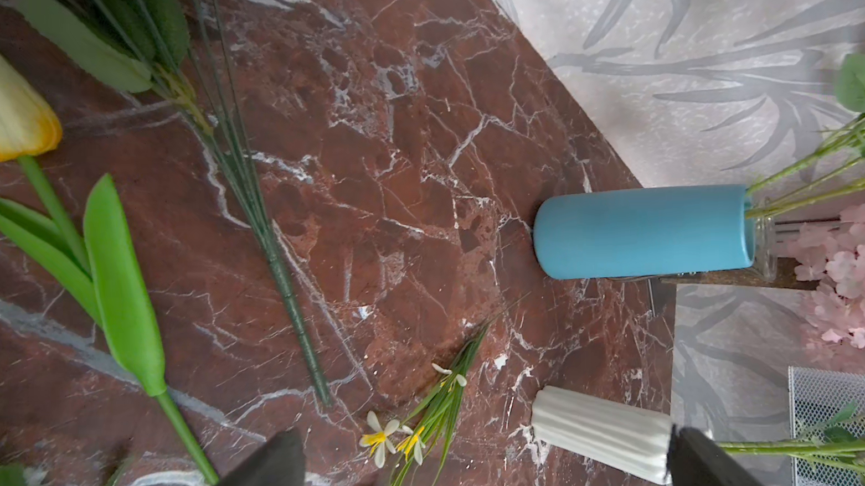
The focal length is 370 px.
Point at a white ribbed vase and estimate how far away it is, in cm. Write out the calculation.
Location: (612, 432)
Edges: (595, 459), (609, 401)
Apparent span = √((609 - 595)² + (459 - 401)²) = 60 px
True span ≈ 5.8 cm
Depth = focal length · true span / apparent span = 370 · 5.8 / 60 = 35.8 cm
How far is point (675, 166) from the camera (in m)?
0.704
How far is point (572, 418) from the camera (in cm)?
39.2
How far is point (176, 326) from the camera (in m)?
0.211
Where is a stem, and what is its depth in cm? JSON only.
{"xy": [165, 400], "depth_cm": 20.1}
